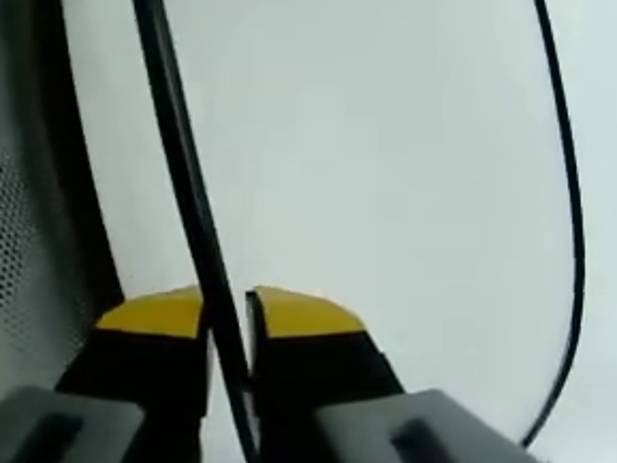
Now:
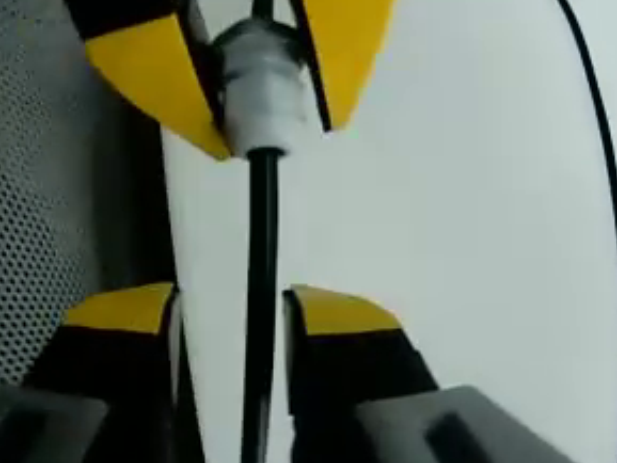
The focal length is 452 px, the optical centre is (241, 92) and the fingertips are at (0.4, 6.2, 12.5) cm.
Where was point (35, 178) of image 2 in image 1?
out of view
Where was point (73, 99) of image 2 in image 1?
out of view
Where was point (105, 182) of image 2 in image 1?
[27, 89]
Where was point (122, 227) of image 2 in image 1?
[42, 132]
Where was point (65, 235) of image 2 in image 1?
[7, 152]
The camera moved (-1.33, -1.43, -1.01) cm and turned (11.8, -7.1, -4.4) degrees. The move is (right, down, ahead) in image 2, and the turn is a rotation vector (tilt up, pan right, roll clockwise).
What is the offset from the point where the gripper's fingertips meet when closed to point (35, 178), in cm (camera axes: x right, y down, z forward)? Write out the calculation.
In image 1: out of view, so can't triangulate
Estimated depth ≈ 18.5 cm
Right of the camera ≈ -9.2 cm
Down from the camera ≈ 3.8 cm
Offset = (right, down, depth) - fingertips = (-9.2, 3.8, 18.5) - (0.4, 6.2, 12.5) = (-9.6, -2.4, 6.0) cm
Between the fingers? no
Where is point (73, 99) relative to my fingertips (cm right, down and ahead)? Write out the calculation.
In image 1: out of view, so can't triangulate
Estimated depth ≈ 20.5 cm
Right of the camera ≈ -8.0 cm
Down from the camera ≈ 0.3 cm
Offset = (right, down, depth) - fingertips = (-8.0, 0.3, 20.5) - (0.4, 6.2, 12.5) = (-8.4, -5.9, 8.0) cm
Between the fingers? no
